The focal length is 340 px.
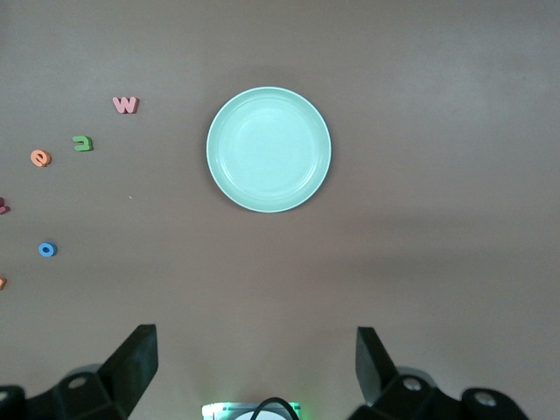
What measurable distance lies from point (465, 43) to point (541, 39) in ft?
0.40

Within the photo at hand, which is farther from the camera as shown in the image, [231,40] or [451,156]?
[451,156]

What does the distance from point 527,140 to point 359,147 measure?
0.29 m

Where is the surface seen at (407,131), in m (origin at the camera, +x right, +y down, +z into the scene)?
(0.209, -0.133, 0.564)

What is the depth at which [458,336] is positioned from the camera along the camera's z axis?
0.65 meters

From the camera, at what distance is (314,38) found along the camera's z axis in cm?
52.8

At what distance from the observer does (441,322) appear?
644 millimetres

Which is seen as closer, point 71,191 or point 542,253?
point 71,191

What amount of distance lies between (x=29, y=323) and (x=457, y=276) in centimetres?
79.5

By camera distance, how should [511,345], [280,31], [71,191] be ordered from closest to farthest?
1. [280,31]
2. [71,191]
3. [511,345]

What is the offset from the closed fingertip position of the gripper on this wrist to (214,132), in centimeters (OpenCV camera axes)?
(-9.6, -18.4, 37.1)

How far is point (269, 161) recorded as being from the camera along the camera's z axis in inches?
22.09

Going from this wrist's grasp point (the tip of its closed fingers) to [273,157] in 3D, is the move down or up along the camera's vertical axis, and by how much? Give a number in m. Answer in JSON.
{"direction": "up", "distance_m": 0.148}

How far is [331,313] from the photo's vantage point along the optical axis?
2.075 ft

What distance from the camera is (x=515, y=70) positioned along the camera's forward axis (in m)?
0.55

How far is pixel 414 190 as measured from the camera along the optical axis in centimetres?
58.6

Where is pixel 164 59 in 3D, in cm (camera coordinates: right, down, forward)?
(-18.4, -23.7, 52.7)

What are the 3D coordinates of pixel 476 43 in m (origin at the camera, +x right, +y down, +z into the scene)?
(0.311, -0.270, 0.538)

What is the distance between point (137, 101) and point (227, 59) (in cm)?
15.8

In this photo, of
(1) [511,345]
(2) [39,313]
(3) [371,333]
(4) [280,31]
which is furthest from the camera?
(1) [511,345]

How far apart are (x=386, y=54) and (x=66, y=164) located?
21.76 inches

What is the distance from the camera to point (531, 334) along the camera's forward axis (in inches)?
25.83

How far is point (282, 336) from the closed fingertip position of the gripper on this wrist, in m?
0.51

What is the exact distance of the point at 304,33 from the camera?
526mm

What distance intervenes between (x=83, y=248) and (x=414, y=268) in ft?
1.94

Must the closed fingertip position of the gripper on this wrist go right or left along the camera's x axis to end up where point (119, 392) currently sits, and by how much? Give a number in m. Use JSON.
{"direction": "left", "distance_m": 0.045}

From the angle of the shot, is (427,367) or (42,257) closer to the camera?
(42,257)
